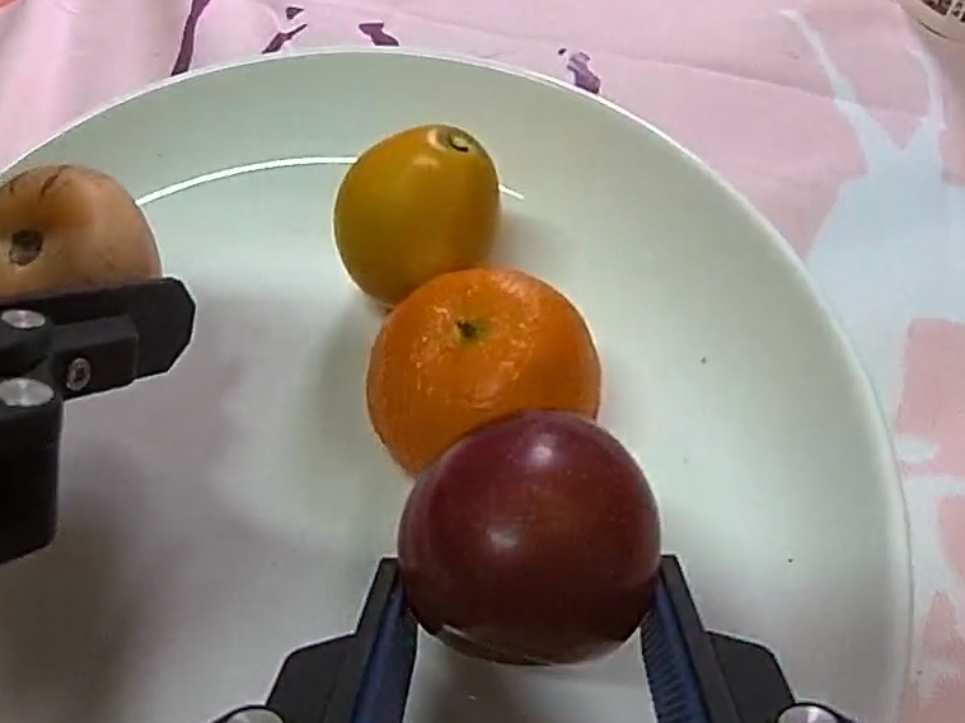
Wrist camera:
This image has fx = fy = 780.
direct distance the mandarin at (482, 360)–the dark red plum at (530, 538)	1.8 inches
the dark red plum_width	1.5 inches
far object the mandarin vs the plate	the plate
